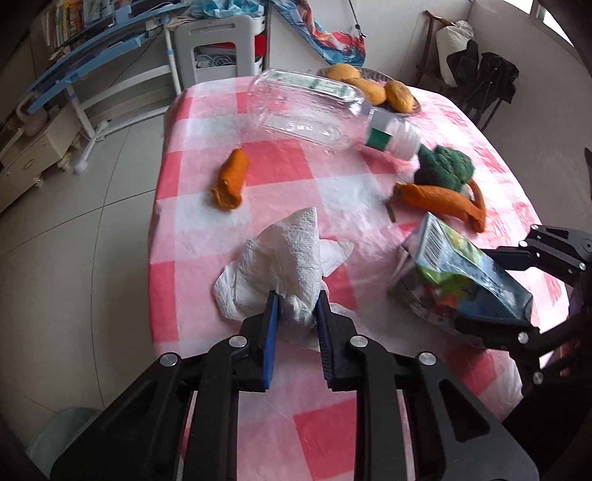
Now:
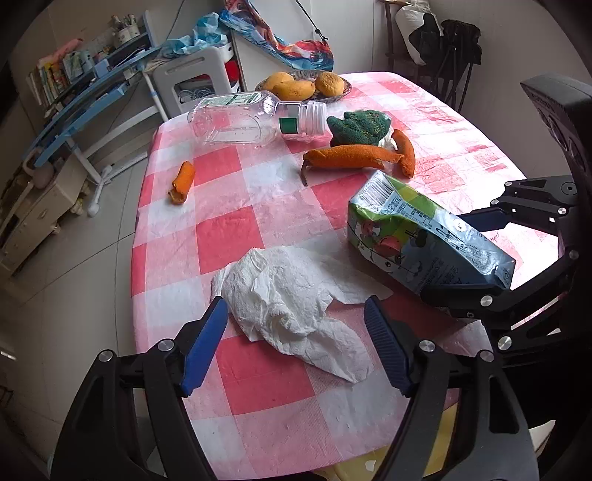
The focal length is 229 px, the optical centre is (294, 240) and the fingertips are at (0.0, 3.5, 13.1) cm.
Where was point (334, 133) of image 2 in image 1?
[423, 165]
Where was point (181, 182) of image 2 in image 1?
[234, 178]
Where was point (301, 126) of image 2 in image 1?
[391, 145]
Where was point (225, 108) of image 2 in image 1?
[305, 93]
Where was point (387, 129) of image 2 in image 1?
[470, 177]
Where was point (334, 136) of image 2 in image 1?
[421, 168]
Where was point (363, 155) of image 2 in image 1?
[457, 205]
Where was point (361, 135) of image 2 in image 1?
[451, 178]
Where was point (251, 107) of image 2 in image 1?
[340, 103]
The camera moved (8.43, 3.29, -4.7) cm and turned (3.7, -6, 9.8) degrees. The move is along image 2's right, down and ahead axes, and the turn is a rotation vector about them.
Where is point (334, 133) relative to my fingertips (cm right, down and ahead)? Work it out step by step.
In image 1: (423, 165)
Lens distortion: too large to triangulate
Depth by eye ≈ 21.9 cm
Right of the camera ≈ 4.2 cm
Down from the camera ≈ -11.3 cm
Offset = (right, down, depth) − fingertips = (4.2, -11.3, 21.9) − (0.0, 3.5, 13.1) = (4.2, -14.8, 8.8) cm
Between the fingers? no
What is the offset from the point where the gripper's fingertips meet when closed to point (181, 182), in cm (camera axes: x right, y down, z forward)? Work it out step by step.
In image 1: (234, 178)
Lens distortion: too large to triangulate
Depth by eye ≈ 20.9 cm
Right of the camera ≈ -11.7 cm
Down from the camera ≈ -6.0 cm
Offset = (right, down, depth) − fingertips = (-11.7, -6.0, 20.9) − (0.0, 3.5, 13.1) = (-11.7, -9.5, 7.8) cm
Between the fingers? no
